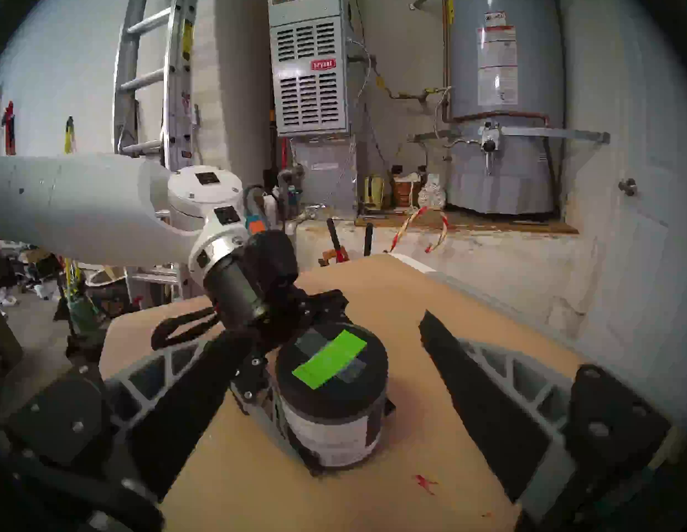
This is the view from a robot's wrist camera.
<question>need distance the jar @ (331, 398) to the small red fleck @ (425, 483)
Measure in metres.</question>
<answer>Around 0.100 metres.</answer>
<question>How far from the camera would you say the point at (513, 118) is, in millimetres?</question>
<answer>Close to 1130 millimetres.</answer>
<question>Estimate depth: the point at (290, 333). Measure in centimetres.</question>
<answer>Approximately 22.3 centimetres.</answer>
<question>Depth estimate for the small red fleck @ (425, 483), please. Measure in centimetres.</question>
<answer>About 16.4 centimetres.</answer>
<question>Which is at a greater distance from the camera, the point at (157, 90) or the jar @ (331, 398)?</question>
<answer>It would be the point at (157, 90).</answer>
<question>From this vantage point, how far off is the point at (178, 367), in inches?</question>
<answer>It's 2.9 inches away.</answer>
